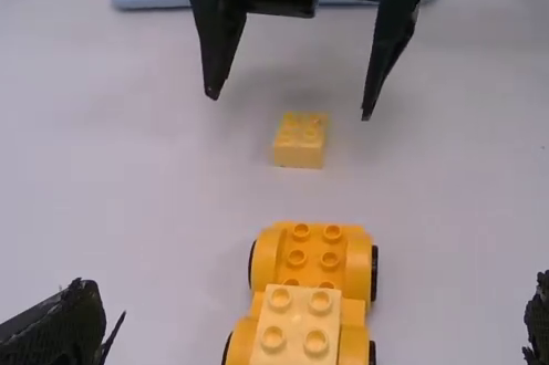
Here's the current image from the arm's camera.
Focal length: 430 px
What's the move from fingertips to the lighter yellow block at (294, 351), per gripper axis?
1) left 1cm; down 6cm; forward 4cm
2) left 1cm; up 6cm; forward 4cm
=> 1
